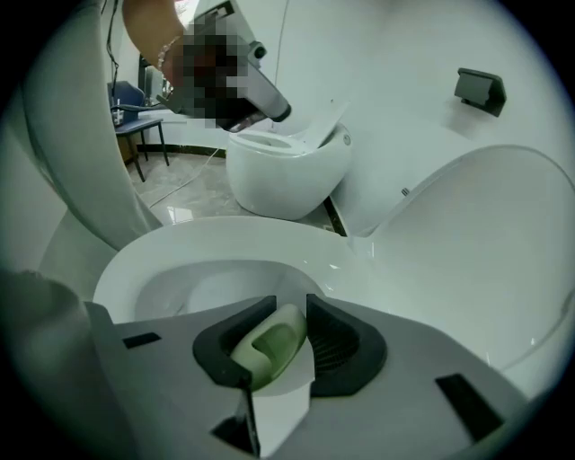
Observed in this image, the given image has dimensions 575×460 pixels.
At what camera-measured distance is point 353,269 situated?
9.32 inches

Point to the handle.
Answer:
(269, 346)

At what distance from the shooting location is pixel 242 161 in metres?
0.58

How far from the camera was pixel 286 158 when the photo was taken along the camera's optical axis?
0.55m

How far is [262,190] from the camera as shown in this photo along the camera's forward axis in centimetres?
67.5

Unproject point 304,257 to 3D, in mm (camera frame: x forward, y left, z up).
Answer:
(244, -27, -49)

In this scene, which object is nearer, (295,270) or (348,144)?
(295,270)

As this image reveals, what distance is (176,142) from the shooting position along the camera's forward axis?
99.5cm

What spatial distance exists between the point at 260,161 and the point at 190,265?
1.700 ft

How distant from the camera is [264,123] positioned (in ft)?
3.41

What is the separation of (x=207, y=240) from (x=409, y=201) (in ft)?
1.28

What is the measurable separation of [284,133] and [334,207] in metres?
0.83

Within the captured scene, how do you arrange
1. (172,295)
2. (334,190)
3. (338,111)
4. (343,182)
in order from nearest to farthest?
(172,295)
(338,111)
(343,182)
(334,190)

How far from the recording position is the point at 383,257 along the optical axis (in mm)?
259

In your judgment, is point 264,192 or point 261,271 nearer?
point 261,271

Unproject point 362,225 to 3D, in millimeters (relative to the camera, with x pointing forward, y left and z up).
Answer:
(733, -425, 25)

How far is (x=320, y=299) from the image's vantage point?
0.10m

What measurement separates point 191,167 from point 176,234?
117.0 centimetres
